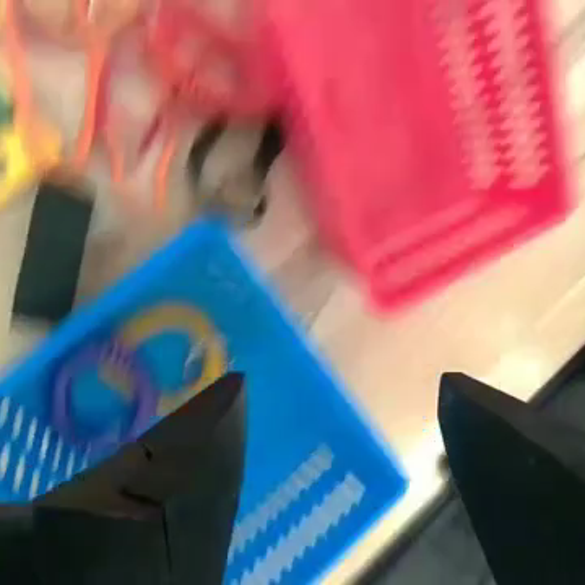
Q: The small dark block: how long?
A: About 5.4 centimeters.
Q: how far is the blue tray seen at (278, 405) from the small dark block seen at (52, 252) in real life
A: About 12.9 centimeters.
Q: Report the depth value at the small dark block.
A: About 19.1 centimeters.
